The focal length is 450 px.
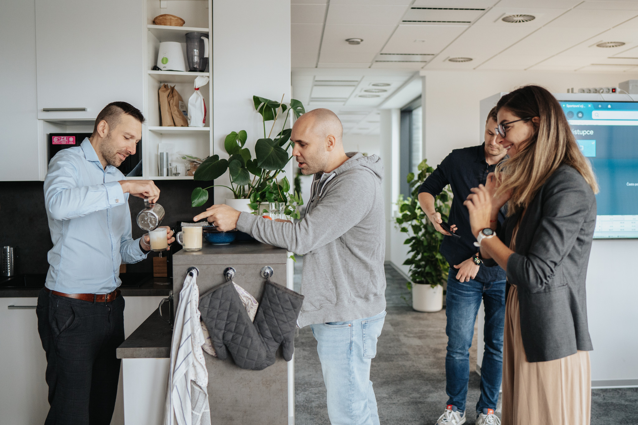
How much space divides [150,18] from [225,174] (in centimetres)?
104

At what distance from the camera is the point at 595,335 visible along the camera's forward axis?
294cm

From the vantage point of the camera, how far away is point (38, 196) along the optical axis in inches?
113

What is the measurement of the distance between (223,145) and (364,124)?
28.1 feet

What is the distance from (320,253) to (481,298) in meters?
1.24

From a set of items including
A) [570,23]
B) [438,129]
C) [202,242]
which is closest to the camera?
[202,242]

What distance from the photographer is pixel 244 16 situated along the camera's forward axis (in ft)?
8.24

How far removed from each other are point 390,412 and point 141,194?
197cm

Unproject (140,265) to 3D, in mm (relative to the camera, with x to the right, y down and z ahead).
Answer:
(-1173, 351, 2934)

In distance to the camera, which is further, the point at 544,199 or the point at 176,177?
the point at 176,177

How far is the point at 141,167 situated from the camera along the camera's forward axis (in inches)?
105

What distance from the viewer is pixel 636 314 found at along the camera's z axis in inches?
117

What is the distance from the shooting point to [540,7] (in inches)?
135

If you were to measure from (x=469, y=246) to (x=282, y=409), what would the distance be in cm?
130

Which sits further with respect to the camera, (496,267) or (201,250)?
(496,267)

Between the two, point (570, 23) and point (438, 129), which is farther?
point (438, 129)

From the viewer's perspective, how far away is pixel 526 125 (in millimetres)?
1429

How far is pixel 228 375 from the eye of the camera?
55.5 inches

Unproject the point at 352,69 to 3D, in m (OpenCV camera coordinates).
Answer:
(0.40, -1.73, 5.39)

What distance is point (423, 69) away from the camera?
5379 mm

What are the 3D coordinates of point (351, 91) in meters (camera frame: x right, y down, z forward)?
(0.48, -1.81, 6.66)

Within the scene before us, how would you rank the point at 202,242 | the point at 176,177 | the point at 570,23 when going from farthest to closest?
1. the point at 570,23
2. the point at 176,177
3. the point at 202,242

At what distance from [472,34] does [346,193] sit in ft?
10.9
